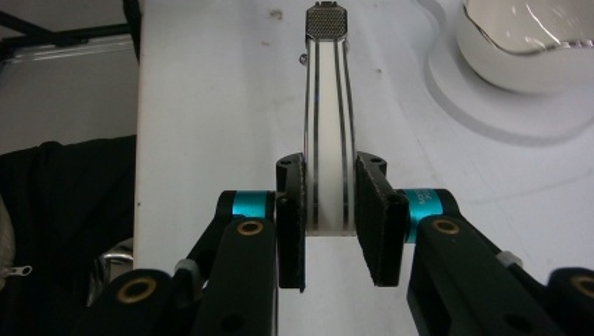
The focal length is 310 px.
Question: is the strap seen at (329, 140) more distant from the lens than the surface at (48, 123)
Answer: No

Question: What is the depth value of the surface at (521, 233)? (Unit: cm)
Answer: 23.8 cm, roughly.

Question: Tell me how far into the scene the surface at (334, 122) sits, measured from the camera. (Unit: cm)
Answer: The depth is 9.3 cm.

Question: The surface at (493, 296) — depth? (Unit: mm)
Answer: Around 47 mm.

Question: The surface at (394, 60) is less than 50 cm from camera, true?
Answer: Yes

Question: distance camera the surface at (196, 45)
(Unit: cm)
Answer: Roughly 36.5 cm from the viewpoint.

